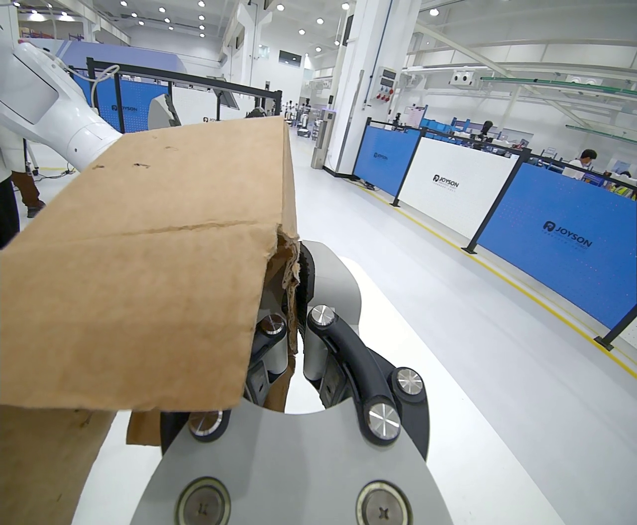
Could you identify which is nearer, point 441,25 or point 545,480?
point 545,480

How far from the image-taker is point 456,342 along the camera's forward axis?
4.704 ft

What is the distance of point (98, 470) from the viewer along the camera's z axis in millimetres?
234

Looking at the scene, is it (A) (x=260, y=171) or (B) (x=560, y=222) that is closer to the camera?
(A) (x=260, y=171)

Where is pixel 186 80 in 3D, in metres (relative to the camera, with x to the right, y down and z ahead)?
(-0.661, -0.975, 1.269)

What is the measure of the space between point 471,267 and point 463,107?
13.996 ft

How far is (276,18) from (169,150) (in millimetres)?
6411

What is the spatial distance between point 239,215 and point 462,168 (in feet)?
10.92

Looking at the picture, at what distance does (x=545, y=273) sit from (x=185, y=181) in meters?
3.00

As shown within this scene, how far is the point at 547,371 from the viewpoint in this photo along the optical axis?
4.470ft

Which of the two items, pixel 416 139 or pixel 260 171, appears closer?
pixel 260 171

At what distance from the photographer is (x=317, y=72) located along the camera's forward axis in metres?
4.78

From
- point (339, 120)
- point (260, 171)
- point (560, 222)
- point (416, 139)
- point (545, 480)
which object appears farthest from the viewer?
point (339, 120)

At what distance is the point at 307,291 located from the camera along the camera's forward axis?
0.10 m

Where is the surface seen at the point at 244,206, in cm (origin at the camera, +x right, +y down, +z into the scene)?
(-1.9, -1.6, 7.1)

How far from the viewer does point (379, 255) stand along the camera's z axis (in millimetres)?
2167

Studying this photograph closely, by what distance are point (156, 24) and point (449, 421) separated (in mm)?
7300

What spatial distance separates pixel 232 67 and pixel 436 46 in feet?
13.82

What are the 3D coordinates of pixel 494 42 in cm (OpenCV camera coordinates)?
(330.5, -389.5, 389.6)

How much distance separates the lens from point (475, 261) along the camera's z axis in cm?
246.3

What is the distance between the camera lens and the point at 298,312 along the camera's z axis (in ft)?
0.33

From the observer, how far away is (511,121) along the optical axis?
13.941 feet

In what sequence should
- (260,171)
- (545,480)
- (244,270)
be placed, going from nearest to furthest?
(244,270) < (260,171) < (545,480)
